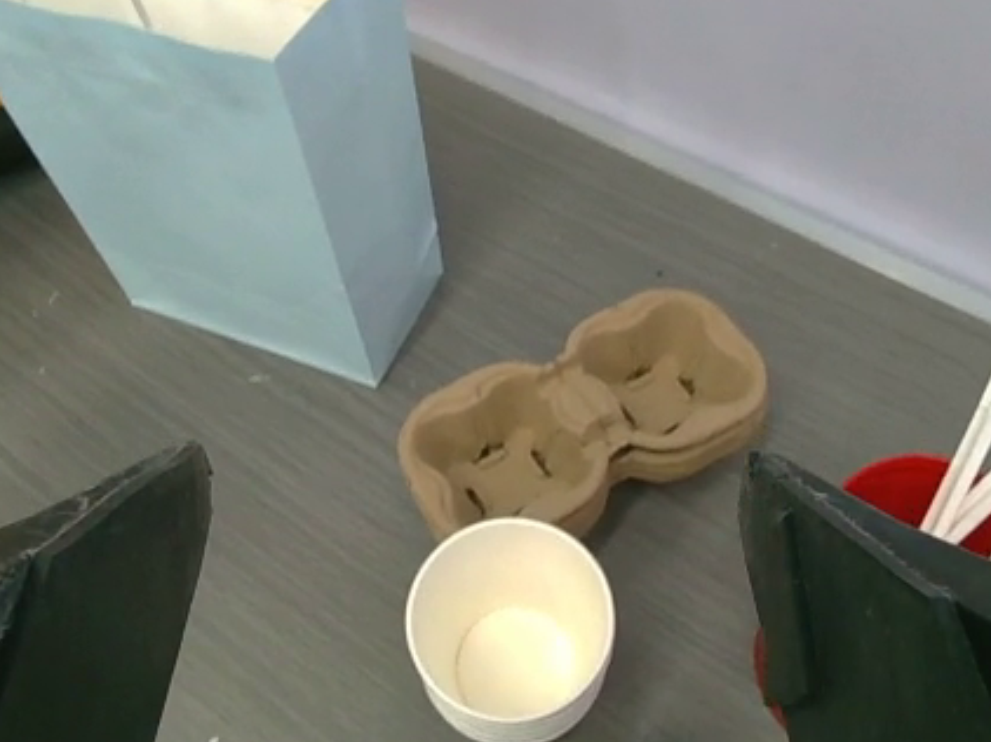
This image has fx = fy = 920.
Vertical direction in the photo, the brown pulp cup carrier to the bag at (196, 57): up.
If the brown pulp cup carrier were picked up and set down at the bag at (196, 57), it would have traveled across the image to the left.
